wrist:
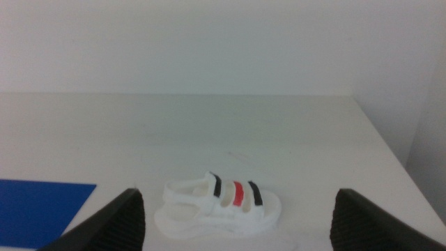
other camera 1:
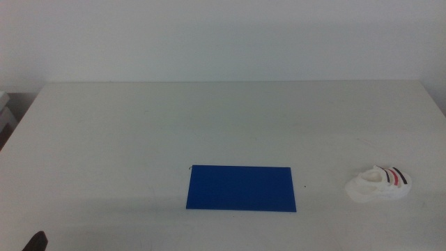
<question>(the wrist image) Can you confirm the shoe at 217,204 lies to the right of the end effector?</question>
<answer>No.</answer>
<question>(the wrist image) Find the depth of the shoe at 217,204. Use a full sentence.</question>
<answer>The distance between the camera and the shoe at 217,204 comes out to 12.4 inches.</answer>
